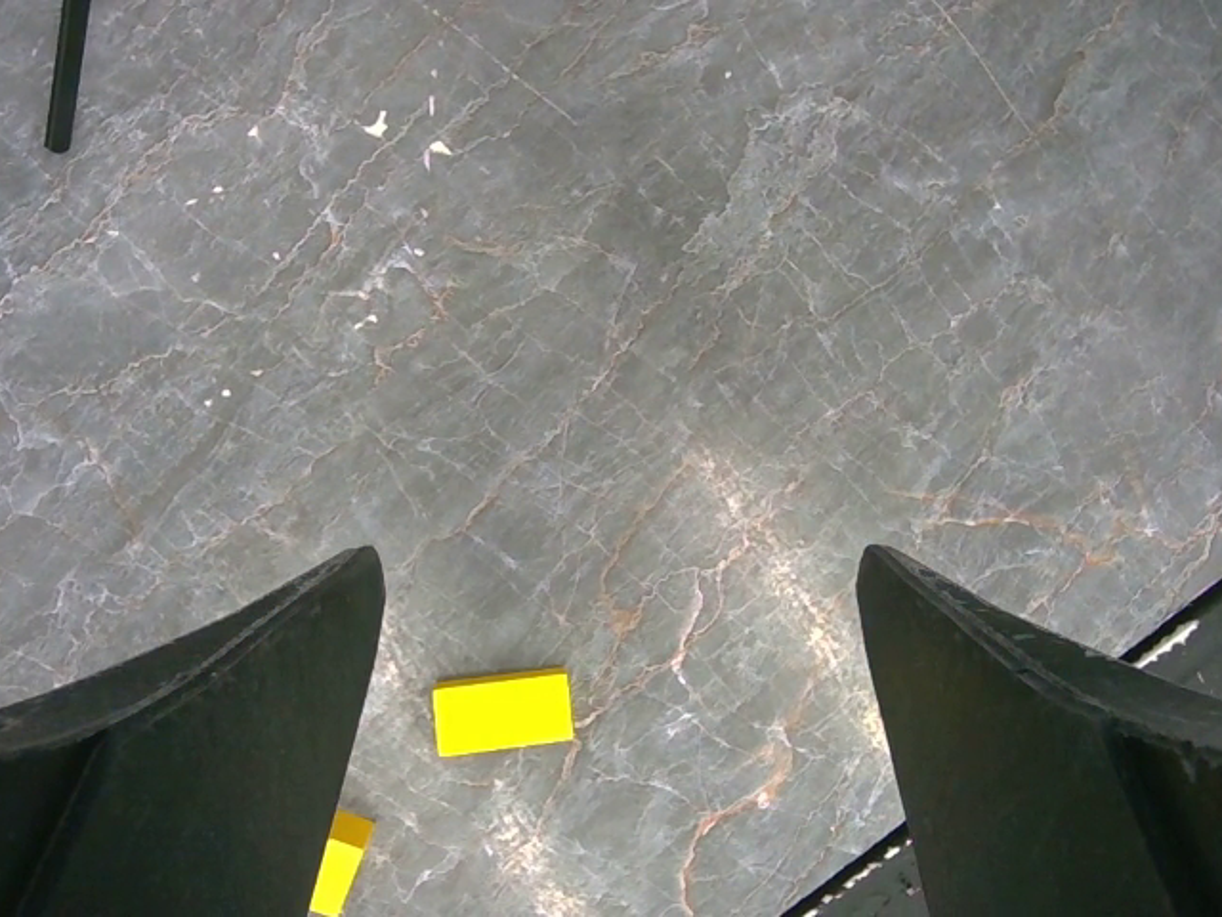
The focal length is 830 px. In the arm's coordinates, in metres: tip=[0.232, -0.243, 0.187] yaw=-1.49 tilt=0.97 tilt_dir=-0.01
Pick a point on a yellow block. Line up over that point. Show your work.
Yellow block: pixel (495, 711)
Spot straight below the gripper: (568, 544)
Gap right in the picture ≈ -0.027 m
Gap up in the picture ≈ -0.061 m
Picture right, in the arm's axes = (cos(yaw), sin(yaw)) = (cos(-1.49), sin(-1.49)) = (0.081, -0.997)
Picture up, in the arm's axes = (-sin(yaw), cos(yaw)) = (0.997, 0.081)
Move = gap right × picture right + gap up × picture up = -0.027 × (0.081, -0.997) + (-0.061) × (0.997, 0.081) = (-0.063, 0.022) m
New position = tip + move = (0.232, -0.243) + (-0.063, 0.022) = (0.169, -0.221) m
Distance to move = √((-0.063)² + 0.022²) = 0.067 m
Lined up to begin with (within 0.02 m)? 0.067 ≥ 0.02, so no
